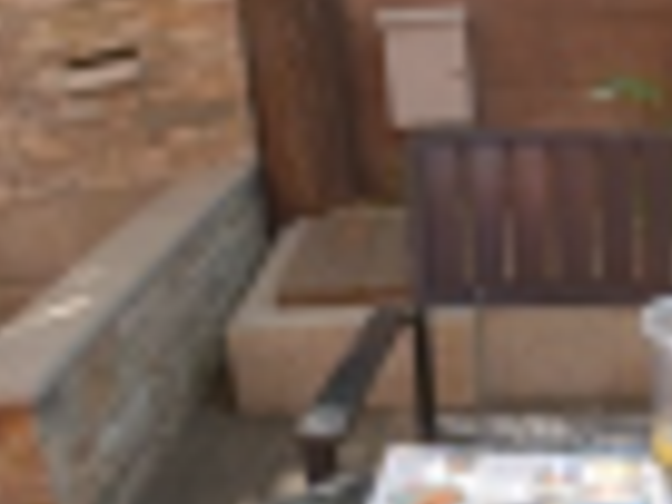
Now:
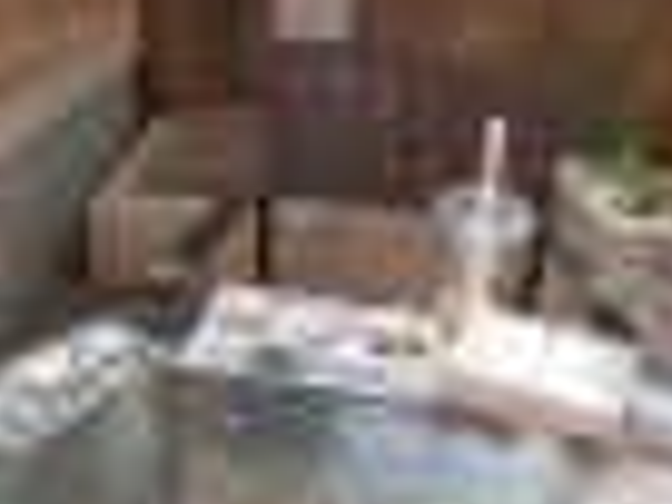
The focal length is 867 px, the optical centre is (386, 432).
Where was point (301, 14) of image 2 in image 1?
[418, 99]
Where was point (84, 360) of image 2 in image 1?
out of view
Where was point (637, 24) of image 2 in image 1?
out of view
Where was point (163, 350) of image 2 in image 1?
out of view
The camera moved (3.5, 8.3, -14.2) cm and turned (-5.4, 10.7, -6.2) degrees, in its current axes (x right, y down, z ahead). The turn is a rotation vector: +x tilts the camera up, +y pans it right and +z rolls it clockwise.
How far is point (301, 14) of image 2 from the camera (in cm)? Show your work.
In image 1: (418, 99)
Lens distortion: too large to triangulate
Depth by eye ≈ 311.9 cm
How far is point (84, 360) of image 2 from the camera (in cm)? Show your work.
In image 1: out of view, so can't triangulate
Depth by eye ≈ 68.1 cm
